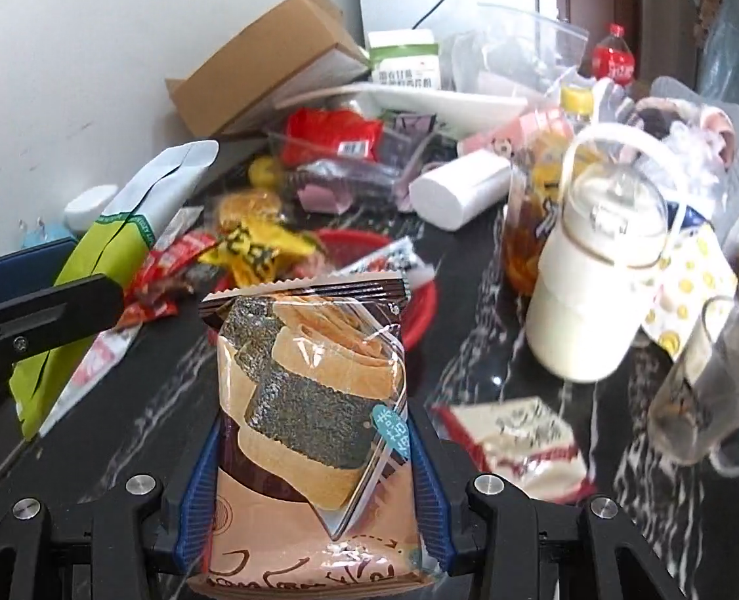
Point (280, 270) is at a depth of 12.8 inches.
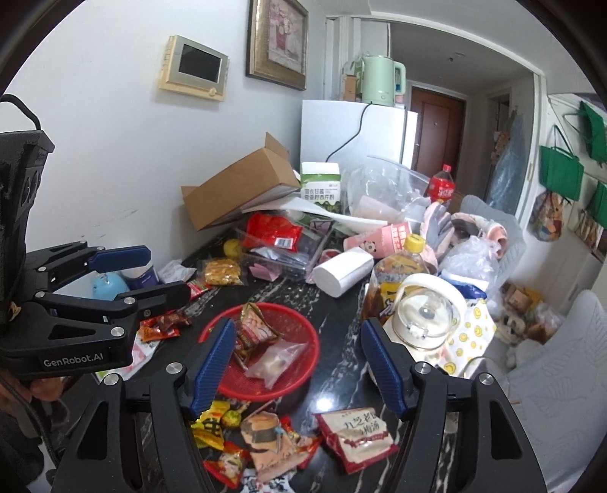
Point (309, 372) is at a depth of 11.0 inches.
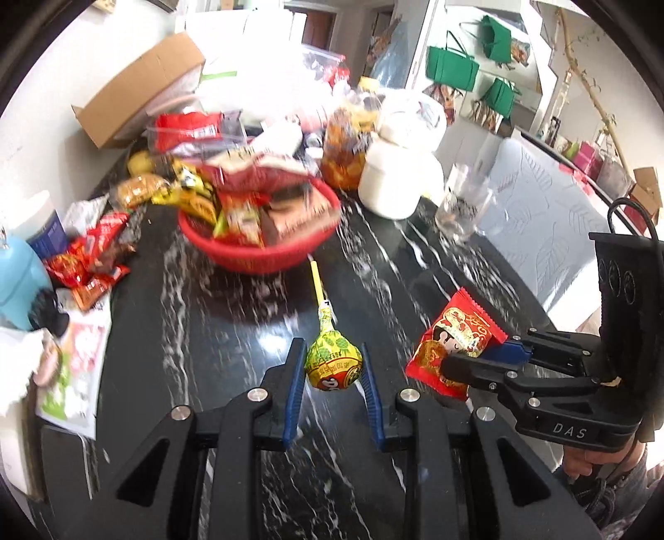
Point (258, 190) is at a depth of 8.6 inches.
